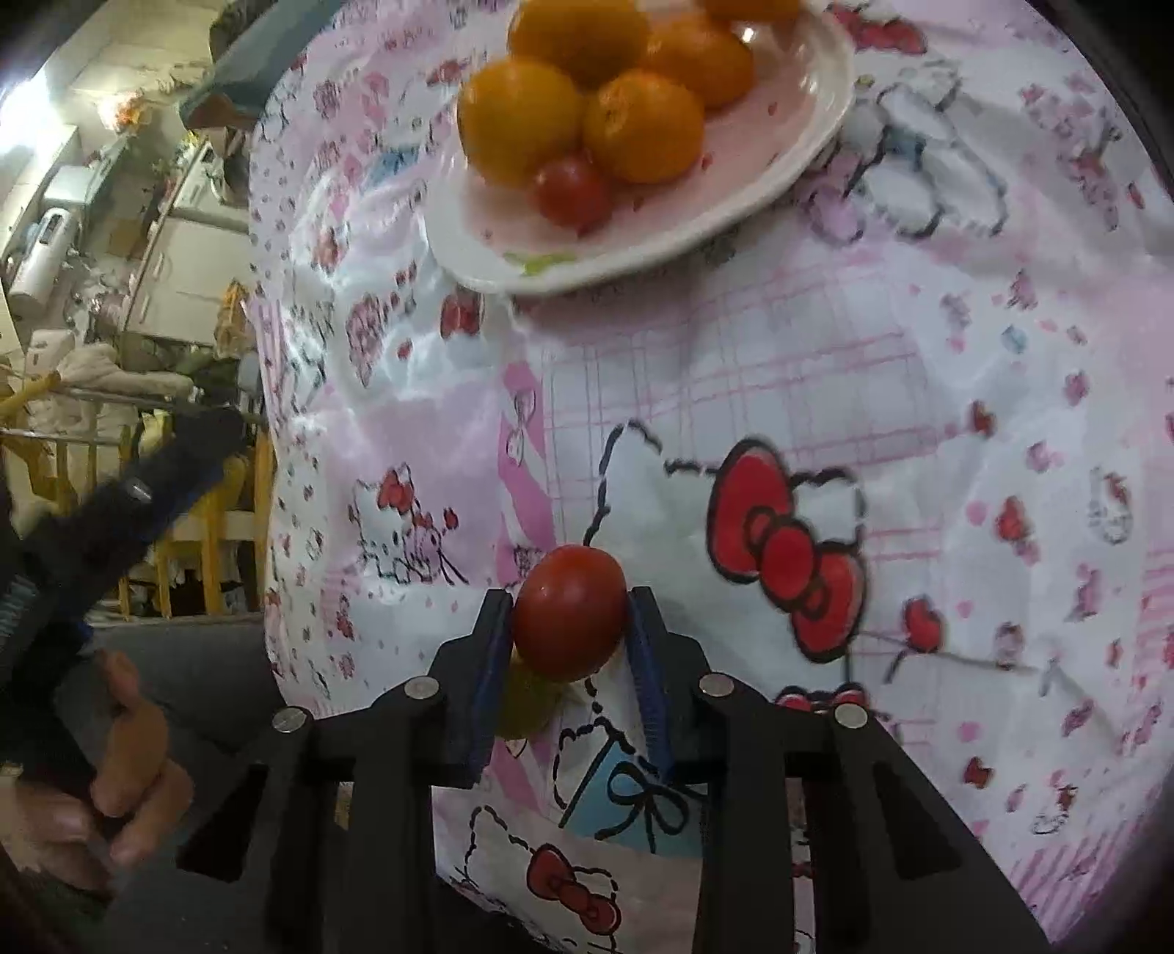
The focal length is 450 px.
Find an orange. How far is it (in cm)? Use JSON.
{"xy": [646, 124], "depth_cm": 11.0}
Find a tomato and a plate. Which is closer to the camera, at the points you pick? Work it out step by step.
Tomato: pixel (572, 601), depth ≈ 11.1 cm
Plate: pixel (486, 236), depth ≈ 17.3 cm
Compare the depths: 11.1 < 17.3
Closer: tomato
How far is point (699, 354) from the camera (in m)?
0.124
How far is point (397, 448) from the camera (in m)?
0.199
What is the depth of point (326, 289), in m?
0.238
